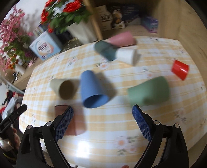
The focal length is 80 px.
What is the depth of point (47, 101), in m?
0.30
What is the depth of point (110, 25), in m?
0.48
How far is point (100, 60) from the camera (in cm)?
33.0
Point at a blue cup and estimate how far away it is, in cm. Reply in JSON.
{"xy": [91, 89], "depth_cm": 19.1}
